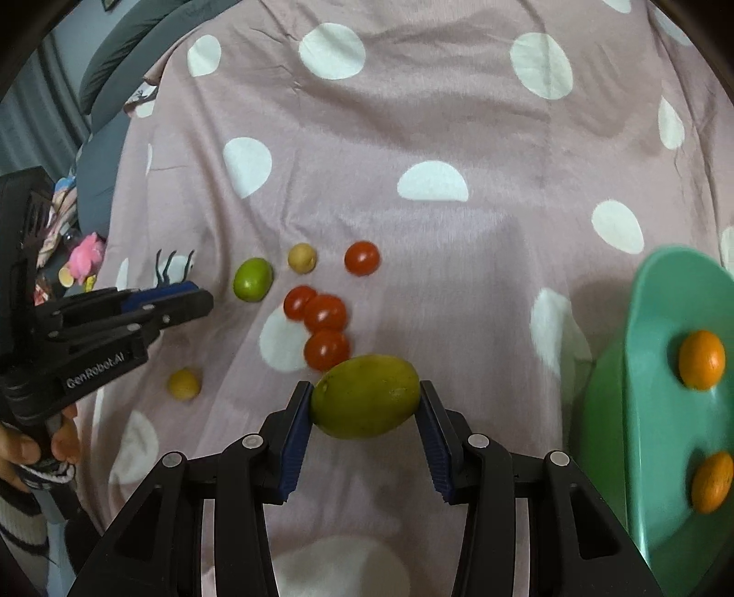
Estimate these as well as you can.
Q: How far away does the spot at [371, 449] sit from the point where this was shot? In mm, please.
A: Roughly 146 mm.
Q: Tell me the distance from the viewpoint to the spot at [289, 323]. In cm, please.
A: Roughly 21.8 cm.
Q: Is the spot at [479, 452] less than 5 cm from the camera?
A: No.
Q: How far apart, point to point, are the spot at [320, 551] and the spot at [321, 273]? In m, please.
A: Roughly 0.210 m.
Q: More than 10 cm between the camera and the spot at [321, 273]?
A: Yes.
